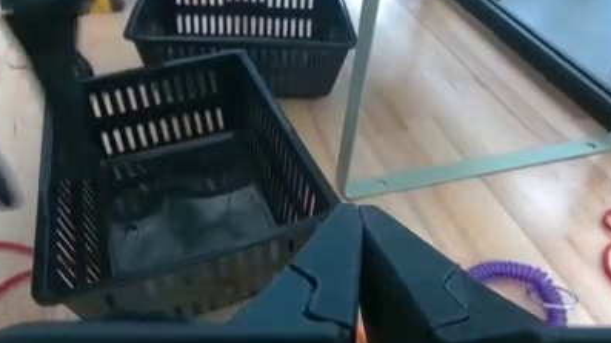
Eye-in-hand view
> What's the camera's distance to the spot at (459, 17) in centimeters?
The camera is 51.0cm from the spot at (459, 17).
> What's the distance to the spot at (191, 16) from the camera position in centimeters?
The spot at (191, 16) sits about 41.2cm away.
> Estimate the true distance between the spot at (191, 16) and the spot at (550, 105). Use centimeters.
I get 30.5cm.
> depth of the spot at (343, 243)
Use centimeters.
Around 8.4cm.
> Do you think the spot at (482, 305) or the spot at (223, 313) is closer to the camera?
The spot at (482, 305) is closest.
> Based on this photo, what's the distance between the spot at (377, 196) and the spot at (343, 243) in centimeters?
Best guess: 22.5cm.
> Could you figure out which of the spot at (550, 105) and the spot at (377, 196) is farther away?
Farther: the spot at (550, 105)
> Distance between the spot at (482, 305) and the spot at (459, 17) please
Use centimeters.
50.1cm
